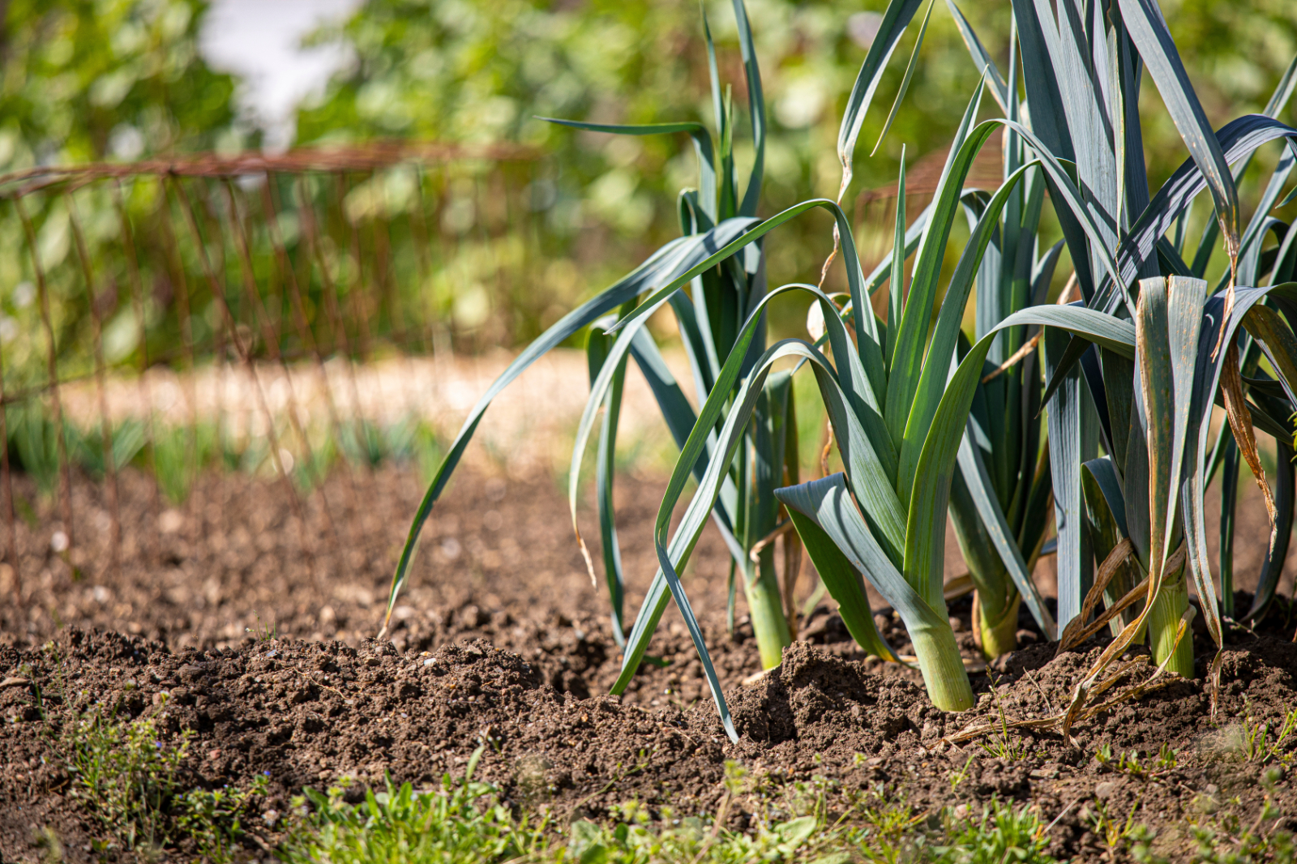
Query: Which is the far one, the leek plant at (1007, 392) or the curved drooping leaf at (725, 457)?
a) the curved drooping leaf b) the leek plant
Result: b) the leek plant
Query: Distance of the dry straw stem at (1080, 706) from the lens?
a) 91 cm b) 50 cm
Result: a) 91 cm
Query: Need depth of the spot at pixel (1011, 484) from the camera.
a) 106 cm b) 357 cm c) 58 cm d) 195 cm
Result: a) 106 cm
Query: How far back from the lens is the spot at pixel (311, 687)?
a) 61 cm b) 103 cm c) 37 cm d) 22 cm
Result: b) 103 cm
